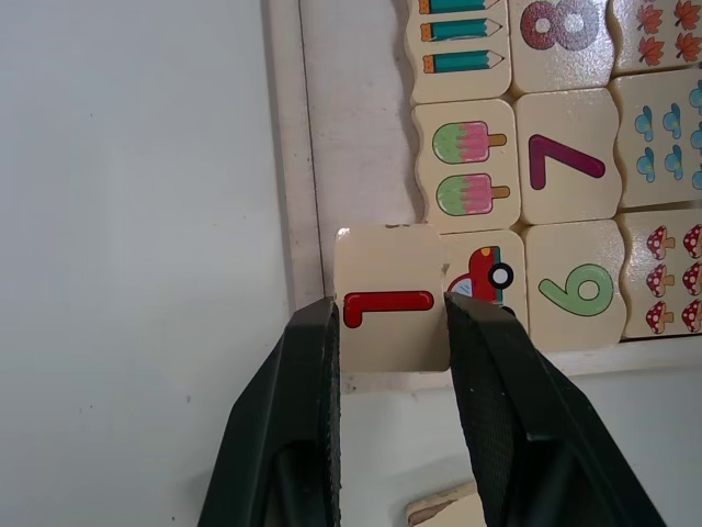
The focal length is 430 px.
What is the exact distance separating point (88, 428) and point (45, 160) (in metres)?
0.08

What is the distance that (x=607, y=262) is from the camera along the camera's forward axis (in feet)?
0.40

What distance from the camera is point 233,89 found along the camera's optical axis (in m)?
0.12

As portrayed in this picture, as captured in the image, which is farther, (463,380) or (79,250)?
(79,250)

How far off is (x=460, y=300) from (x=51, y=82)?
0.12 meters

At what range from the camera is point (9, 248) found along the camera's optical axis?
0.403 ft

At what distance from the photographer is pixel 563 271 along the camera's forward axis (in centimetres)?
12.3

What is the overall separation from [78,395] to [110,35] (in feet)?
0.34

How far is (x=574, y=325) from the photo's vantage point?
0.408ft

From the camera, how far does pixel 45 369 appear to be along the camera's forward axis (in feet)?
0.41

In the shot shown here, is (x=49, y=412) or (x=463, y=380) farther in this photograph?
(x=49, y=412)

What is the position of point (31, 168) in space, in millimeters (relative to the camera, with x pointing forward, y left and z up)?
(121, 91, 27)

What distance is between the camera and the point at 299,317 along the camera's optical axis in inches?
3.41

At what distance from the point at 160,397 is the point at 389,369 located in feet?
0.24

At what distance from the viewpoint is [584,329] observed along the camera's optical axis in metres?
0.12

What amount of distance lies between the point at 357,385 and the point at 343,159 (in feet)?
0.21

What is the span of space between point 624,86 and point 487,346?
0.09 metres

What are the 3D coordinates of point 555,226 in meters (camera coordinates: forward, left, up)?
(0.121, -0.058, 0.010)

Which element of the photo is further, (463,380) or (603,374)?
(603,374)

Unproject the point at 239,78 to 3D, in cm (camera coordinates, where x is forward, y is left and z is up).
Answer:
(11.9, 3.1, 5.1)

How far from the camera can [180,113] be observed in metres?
0.12
